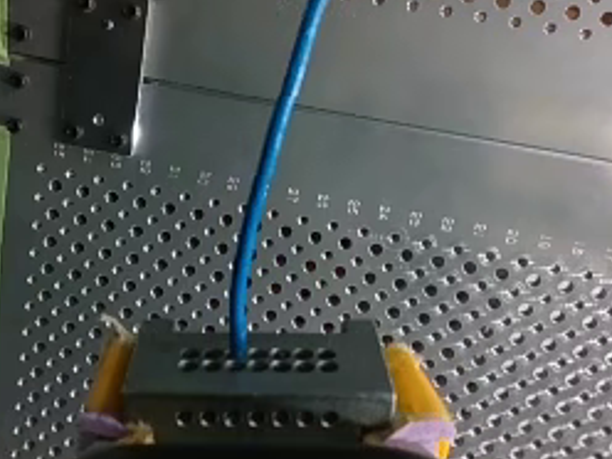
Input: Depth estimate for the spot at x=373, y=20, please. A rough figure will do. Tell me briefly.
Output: Maybe 46 cm.
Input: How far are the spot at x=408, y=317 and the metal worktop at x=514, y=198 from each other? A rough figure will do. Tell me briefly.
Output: Close to 10 cm.
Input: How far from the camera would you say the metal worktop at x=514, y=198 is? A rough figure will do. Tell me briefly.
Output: It's roughly 47 cm from the lens.
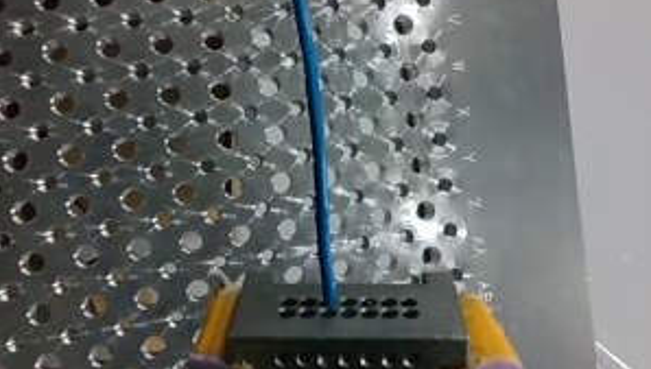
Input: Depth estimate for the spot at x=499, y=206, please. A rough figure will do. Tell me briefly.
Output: Maybe 29 cm.
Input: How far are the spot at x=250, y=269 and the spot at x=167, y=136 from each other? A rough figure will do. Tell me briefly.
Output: Close to 6 cm.
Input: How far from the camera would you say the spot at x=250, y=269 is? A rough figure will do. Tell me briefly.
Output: It's roughly 27 cm from the lens.
